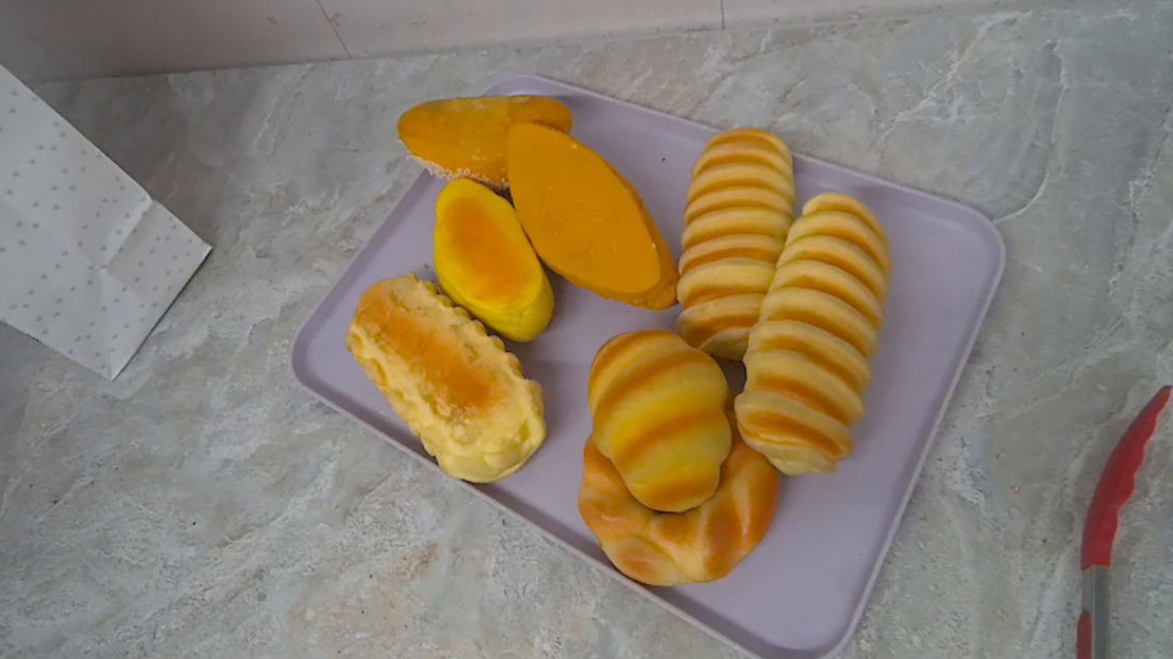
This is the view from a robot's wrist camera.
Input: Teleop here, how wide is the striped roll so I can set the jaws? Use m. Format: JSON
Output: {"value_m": 0.07}
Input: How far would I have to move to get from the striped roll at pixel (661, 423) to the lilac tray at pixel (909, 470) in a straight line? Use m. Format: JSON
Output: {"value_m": 0.14}
